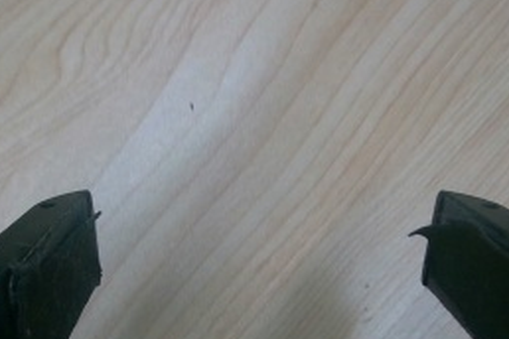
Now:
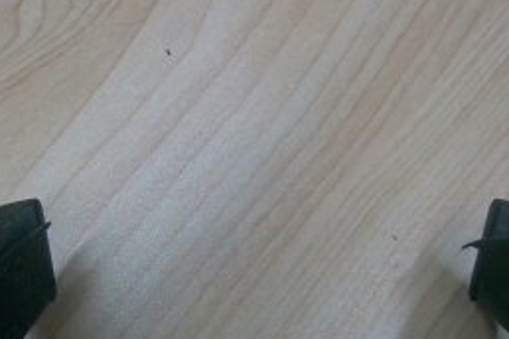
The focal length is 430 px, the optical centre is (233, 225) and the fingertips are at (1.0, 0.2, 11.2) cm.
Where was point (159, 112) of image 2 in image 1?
[181, 164]
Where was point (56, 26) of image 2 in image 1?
[93, 72]
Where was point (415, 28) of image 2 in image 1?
[403, 98]
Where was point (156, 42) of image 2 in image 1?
[182, 96]
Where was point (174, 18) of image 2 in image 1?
[197, 73]
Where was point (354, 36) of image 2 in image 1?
[351, 101]
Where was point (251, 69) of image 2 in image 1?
[262, 128]
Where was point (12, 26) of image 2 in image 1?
[55, 69]
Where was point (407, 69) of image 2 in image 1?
[393, 137]
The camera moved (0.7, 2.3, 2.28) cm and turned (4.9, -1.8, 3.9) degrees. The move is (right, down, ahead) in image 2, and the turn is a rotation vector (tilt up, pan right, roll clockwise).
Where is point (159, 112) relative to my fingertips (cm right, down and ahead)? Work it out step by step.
Same point in image 1: (181, 164)
Lens distortion: small
With the camera's turn undone = (181, 164) rotated by (-4.9, 1.8, -3.9) degrees = (192, 204)
Parallax in y = 204 - 112 = 92 px
Pixels from centre = 204 - 225 = -21 px
Depth = (focal length × move down - pixels from centre × move ahead) / parallax = (430 × 2.3 - (-21) × 2.28) / 92 = (989 - (-47.88)) / 92 = 1036.88 / 92 = 11.3 cm
Right of the camera = (x - centre x) × depth / focal length = (159 - 233) × 11.3 / 430 = -1.9 cm
Down from the camera = (y - centre y) × depth / focal length = (112 - 225) × 11.3 / 430 = -3.0 cm
From the fingertips = (right, down, depth) - fingertips = (-1.9, -3.0, 11.3) - (1.0, 0.2, 11.2) = (-2.9, -3.2, 0.1) cm
Between the fingers? no
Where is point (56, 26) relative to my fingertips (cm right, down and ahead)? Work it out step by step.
Same point in image 1: (93, 72)
Lens distortion: small
With the camera's turn undone = (93, 72) rotated by (-4.9, 1.8, -3.9) degrees = (103, 123)
Parallax in y = 123 - 26 = 97 px
Pixels from centre = 123 - 225 = -102 px
Depth = (focal length × move down - pixels from centre × move ahead) / parallax = (430 × 2.3 - (-102) × 2.28) / 97 = (989 - (-232.56)) / 97 = 1221.56 / 97 = 12.6 cm
Right of the camera = (x - centre x) × depth / focal length = (56 - 233) × 12.6 / 430 = -5.2 cm
Down from the camera = (y - centre y) × depth / focal length = (26 - 225) × 12.6 / 430 = -5.8 cm
From the fingertips = (right, down, depth) - fingertips = (-5.2, -5.8, 12.6) - (1.0, 0.2, 11.2) = (-6.2, -6.0, 1.4) cm
Between the fingers? no
